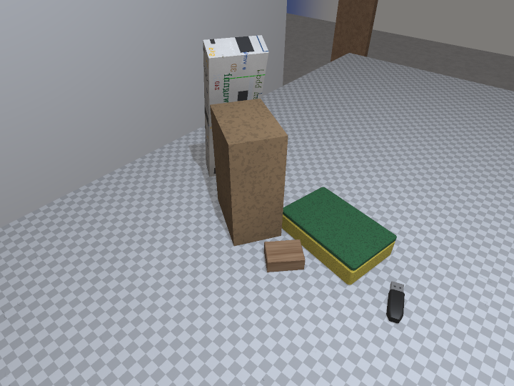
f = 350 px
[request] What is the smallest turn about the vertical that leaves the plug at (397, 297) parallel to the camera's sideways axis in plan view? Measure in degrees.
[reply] 69 deg.
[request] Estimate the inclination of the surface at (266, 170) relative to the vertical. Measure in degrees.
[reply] 0 deg.
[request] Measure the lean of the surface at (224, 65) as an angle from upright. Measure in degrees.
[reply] 21 deg.
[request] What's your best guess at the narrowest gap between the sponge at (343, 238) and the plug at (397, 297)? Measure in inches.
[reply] 1 in.
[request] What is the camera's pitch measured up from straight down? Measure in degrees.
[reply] 51 deg.
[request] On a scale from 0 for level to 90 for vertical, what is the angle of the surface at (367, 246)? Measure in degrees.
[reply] 0 deg.
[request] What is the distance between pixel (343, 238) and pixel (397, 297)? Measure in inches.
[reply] 3 in.
